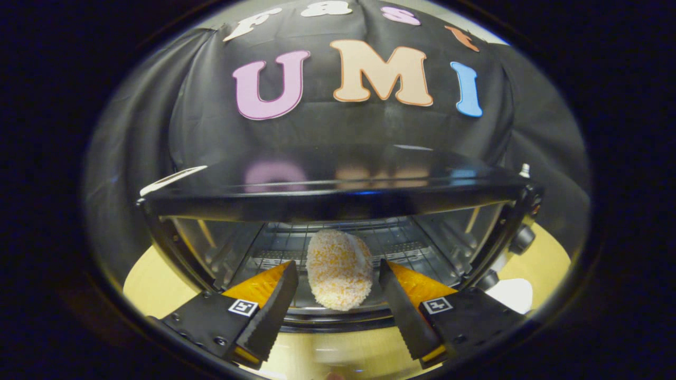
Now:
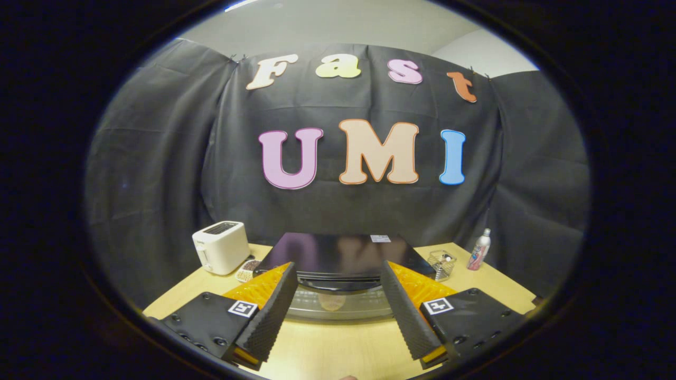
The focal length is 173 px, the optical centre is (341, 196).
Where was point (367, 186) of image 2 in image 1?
[370, 107]
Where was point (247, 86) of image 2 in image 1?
[224, 39]
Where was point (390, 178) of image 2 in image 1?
[399, 97]
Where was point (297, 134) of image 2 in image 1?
[277, 59]
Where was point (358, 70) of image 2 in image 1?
[349, 10]
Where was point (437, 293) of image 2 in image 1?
on the gripper
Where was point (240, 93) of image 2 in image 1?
[216, 45]
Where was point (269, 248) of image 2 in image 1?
hidden
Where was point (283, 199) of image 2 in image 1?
[263, 132]
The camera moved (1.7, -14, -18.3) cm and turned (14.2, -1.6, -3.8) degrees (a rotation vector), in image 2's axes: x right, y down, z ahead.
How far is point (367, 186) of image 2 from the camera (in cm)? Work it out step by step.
Match in image 1: (370, 107)
Lens distortion: too large to triangulate
Depth by eye: about 71.5 cm
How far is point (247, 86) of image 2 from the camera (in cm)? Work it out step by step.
Match in image 1: (224, 39)
Lens distortion: too large to triangulate
Depth by eye: about 63.9 cm
